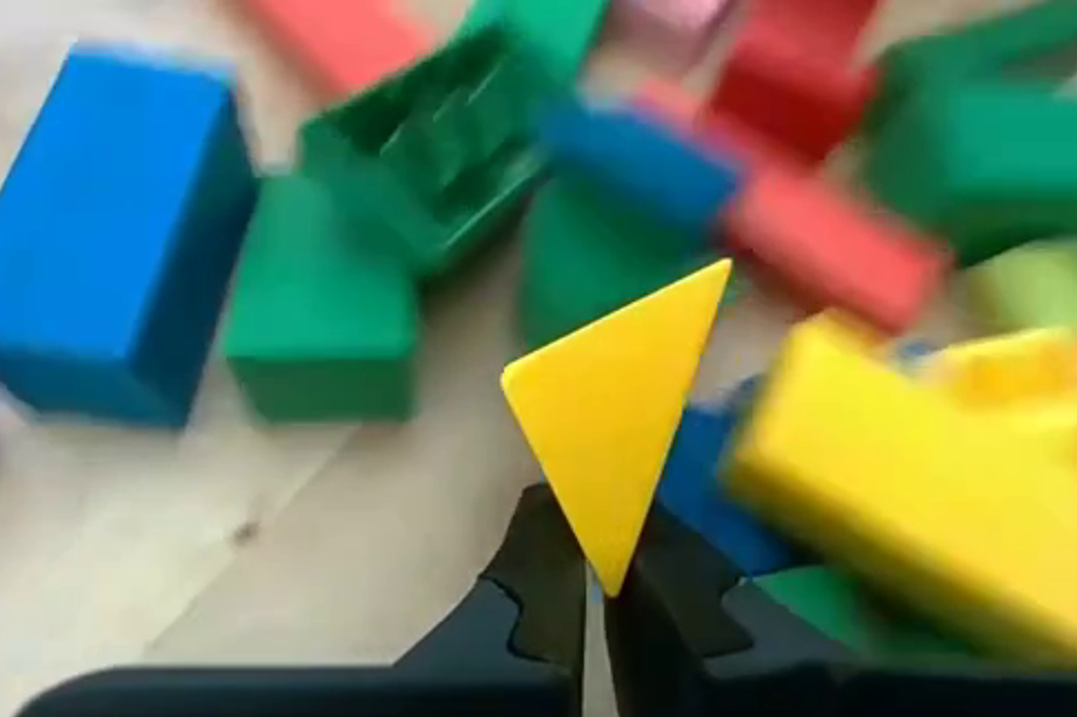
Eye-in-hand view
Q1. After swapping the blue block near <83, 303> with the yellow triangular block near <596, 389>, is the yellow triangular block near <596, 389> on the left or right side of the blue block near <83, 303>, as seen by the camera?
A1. left

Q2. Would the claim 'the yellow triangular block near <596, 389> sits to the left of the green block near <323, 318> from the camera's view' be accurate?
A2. no

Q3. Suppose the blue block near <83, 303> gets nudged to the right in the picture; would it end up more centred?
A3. yes

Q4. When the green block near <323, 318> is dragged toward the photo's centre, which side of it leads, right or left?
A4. right

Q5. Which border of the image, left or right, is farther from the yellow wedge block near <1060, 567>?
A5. left

